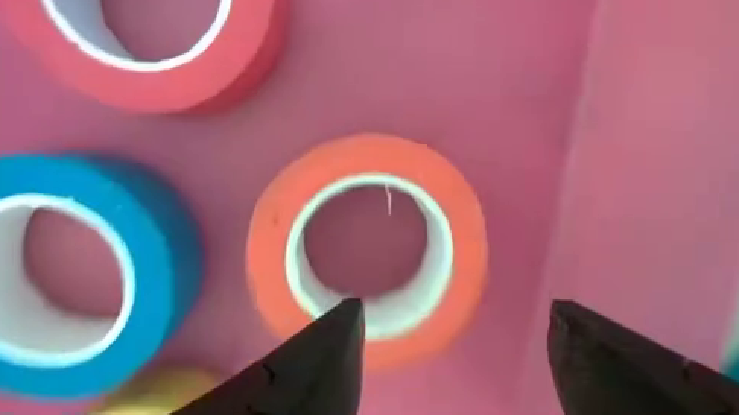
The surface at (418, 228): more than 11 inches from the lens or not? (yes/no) No.
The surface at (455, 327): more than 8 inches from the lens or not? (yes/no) No.
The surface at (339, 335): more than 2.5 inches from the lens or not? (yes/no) Yes.
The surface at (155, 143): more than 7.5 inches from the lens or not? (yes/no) No.
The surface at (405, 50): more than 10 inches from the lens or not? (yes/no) No.
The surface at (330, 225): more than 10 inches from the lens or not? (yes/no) No.
